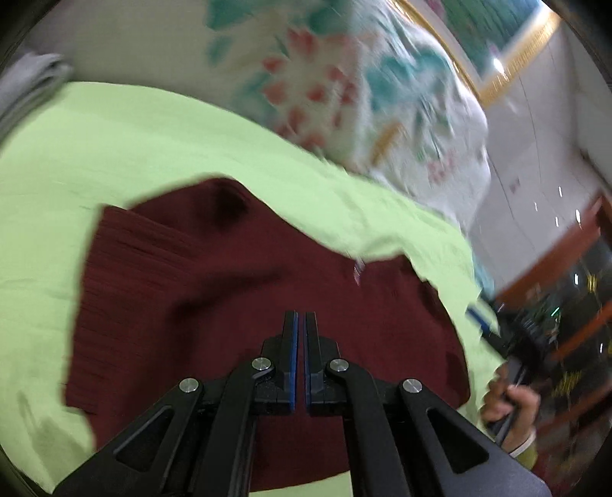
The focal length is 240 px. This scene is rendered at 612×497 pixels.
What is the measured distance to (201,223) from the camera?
0.192 metres

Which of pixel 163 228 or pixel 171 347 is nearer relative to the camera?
pixel 171 347

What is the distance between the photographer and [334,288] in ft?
0.824

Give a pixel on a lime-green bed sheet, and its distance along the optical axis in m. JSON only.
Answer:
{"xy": [115, 145], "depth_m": 0.180}

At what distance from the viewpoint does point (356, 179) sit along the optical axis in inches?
18.64

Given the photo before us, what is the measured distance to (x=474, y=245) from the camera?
1.383m

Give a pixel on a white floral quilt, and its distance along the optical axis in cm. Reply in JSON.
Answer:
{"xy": [344, 84], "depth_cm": 31.5}

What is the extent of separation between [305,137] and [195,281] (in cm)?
34.9

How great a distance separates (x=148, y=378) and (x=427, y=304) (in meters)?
0.382

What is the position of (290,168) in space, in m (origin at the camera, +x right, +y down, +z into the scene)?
(-0.016, -0.139, 0.351)

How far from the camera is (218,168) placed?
0.260m

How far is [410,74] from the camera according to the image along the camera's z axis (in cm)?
34.3

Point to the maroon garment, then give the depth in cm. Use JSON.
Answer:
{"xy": [230, 275], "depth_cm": 17.9}

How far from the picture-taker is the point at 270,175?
1.024ft

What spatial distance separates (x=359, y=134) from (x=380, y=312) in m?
0.337

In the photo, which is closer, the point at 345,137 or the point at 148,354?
the point at 148,354

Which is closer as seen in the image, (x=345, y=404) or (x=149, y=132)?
(x=345, y=404)

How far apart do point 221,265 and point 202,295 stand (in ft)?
0.094

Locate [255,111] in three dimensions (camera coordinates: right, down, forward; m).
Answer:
(-0.076, -0.242, 0.336)

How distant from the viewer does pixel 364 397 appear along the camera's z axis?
61mm
